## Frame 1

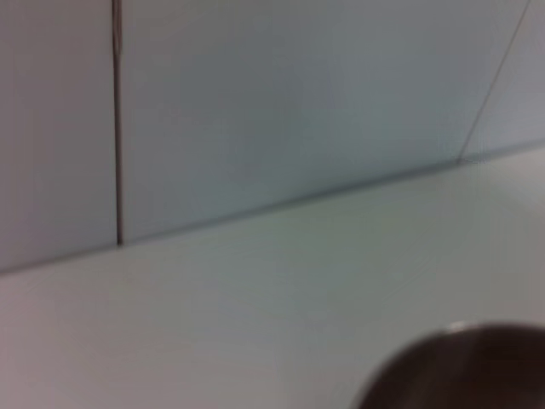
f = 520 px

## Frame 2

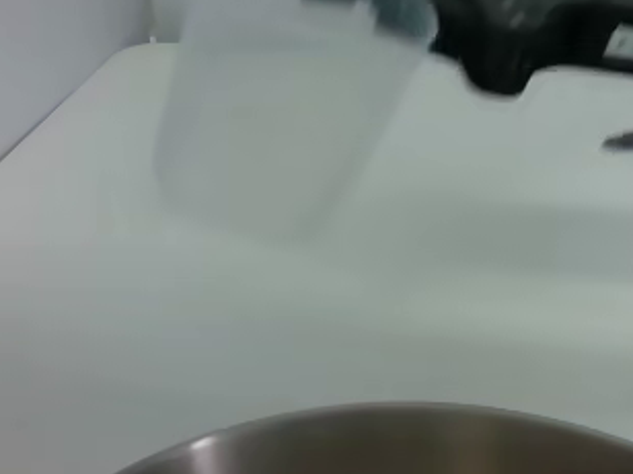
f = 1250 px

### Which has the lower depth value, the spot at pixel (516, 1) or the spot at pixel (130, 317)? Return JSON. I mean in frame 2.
{"answer": "spot at pixel (516, 1)"}

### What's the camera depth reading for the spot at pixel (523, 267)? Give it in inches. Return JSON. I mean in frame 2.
{"answer_in": 22.5}

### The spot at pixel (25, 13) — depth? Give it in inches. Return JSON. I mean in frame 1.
{"answer_in": 10.4}

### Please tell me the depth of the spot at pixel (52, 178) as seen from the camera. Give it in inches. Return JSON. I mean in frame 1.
{"answer_in": 12.8}

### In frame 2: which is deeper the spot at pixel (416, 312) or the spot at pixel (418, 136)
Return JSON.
{"answer": "spot at pixel (418, 136)"}

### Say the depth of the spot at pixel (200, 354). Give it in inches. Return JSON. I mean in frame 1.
{"answer_in": 12.7}

